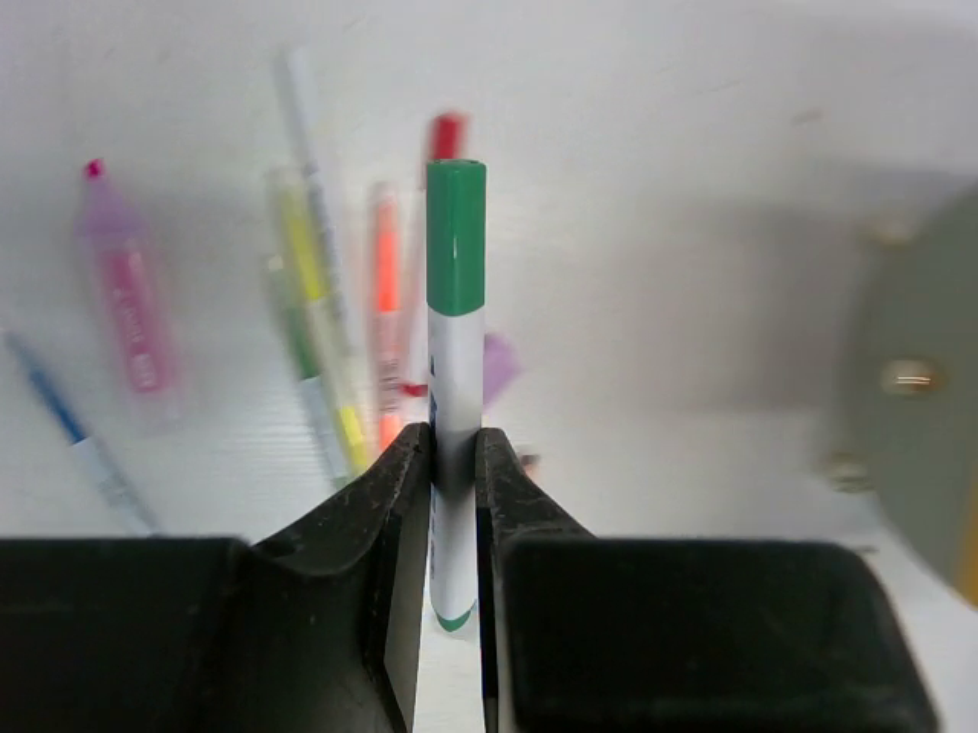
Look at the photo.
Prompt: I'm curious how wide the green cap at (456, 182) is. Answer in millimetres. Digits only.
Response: 11

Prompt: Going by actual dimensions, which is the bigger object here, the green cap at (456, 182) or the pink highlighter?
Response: pink highlighter

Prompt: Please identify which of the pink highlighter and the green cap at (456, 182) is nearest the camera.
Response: green cap

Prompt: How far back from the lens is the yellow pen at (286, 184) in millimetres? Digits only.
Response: 239

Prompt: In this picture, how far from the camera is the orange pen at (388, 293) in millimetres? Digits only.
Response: 262

